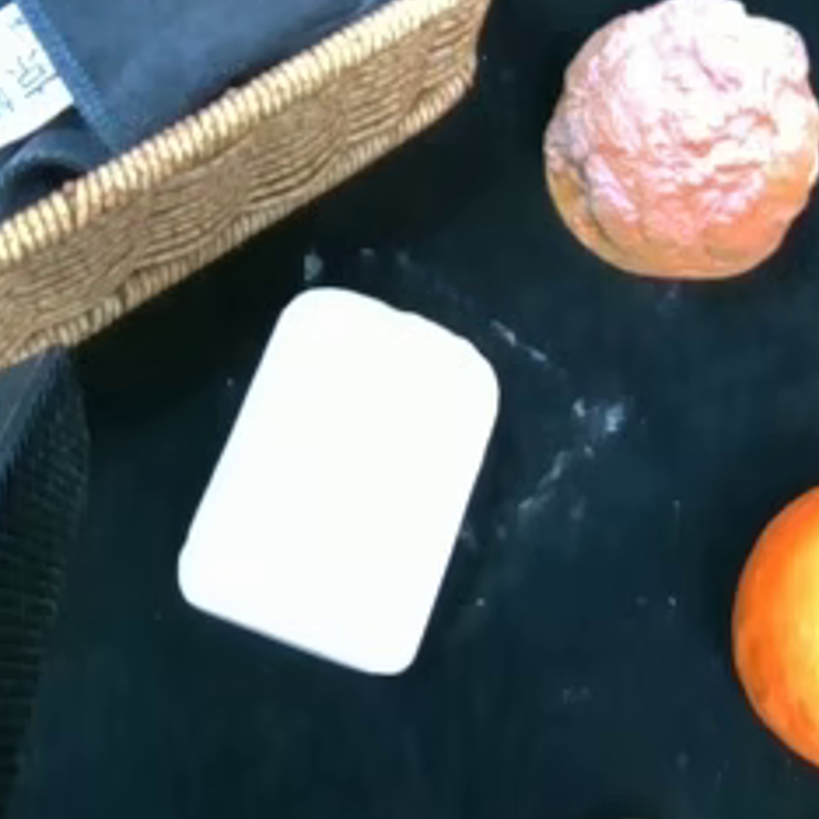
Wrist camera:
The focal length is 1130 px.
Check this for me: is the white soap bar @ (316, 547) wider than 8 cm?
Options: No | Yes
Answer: No
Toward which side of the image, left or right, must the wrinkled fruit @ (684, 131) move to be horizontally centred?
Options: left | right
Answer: left
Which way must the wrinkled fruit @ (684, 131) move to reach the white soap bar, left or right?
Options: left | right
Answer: left
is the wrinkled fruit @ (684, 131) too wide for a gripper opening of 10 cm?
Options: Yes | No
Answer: No
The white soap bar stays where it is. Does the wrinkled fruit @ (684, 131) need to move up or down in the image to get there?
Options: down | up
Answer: down
